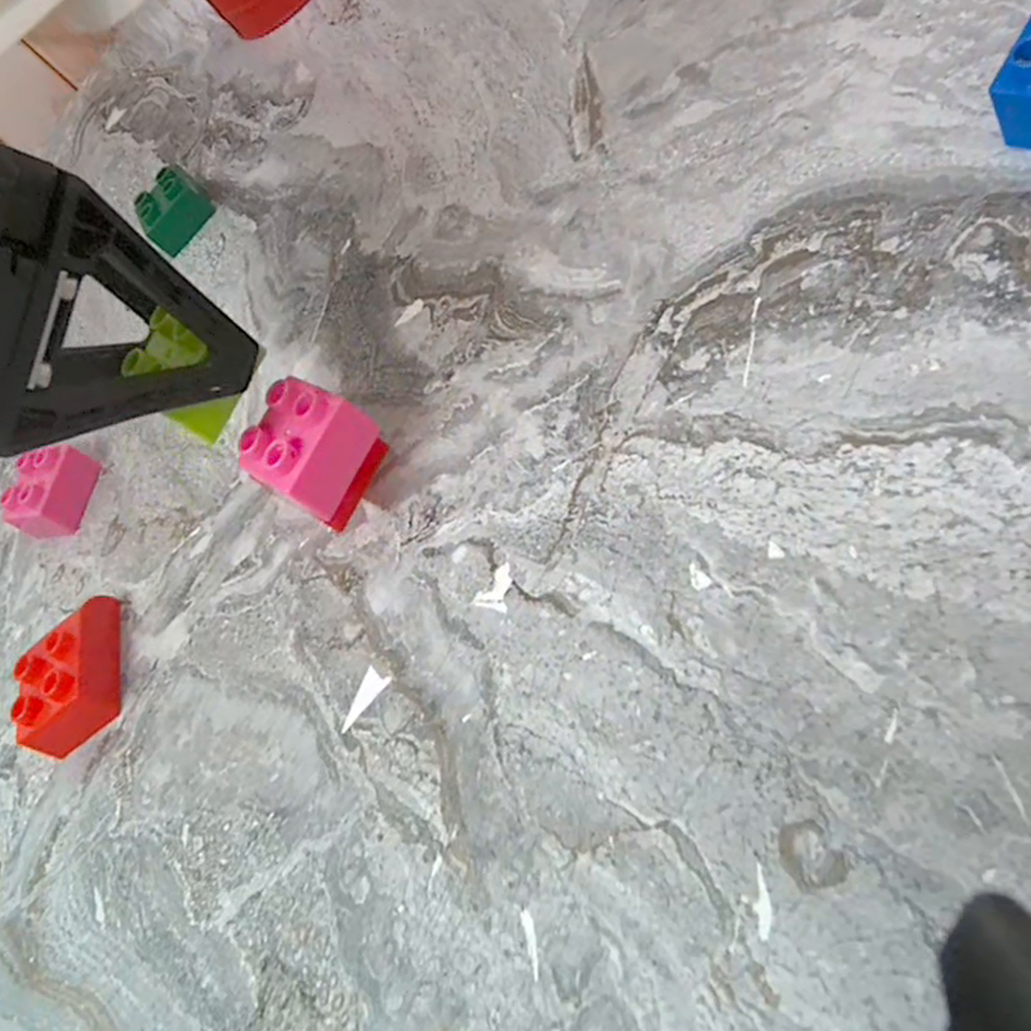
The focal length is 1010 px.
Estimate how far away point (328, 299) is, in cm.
41.5
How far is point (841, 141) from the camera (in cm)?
29.4
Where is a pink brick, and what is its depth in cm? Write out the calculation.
Location: (317, 443)
Edges: (261, 418), (368, 481)
Apparent span = sqrt((368 - 261)^2 + (481 - 418)^2) = 124 px
Real span: about 4.0 cm
Distance from the camera = focal length * real span / apparent span = 1010 * 4.0 / 124 = 32.6 cm
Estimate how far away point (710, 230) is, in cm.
30.8
